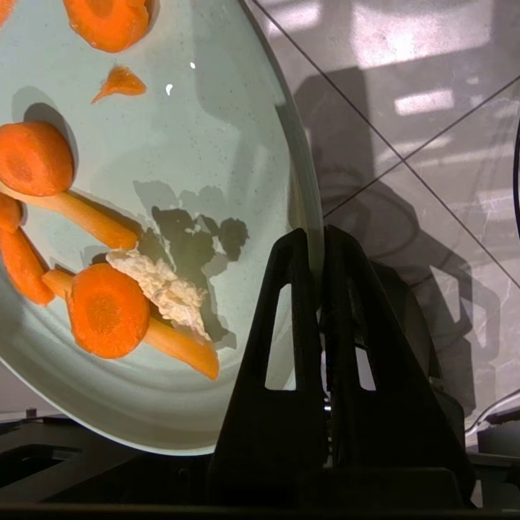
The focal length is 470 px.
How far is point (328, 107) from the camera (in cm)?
54.7
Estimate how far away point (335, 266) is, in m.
0.106
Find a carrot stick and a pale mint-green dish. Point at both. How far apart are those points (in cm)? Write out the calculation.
Carrot stick: at (62, 203), depth ≈ 16.7 cm
Pale mint-green dish: at (191, 150), depth ≈ 14.0 cm
Gap across the image ≈ 5.3 cm
Depth gap = 16.7 - 14.0 = 2.7 cm
Total distance = √(gap across the image² + depth gap²) = √(5.3² + 2.7²) = 5.9 cm
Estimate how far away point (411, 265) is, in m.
0.678
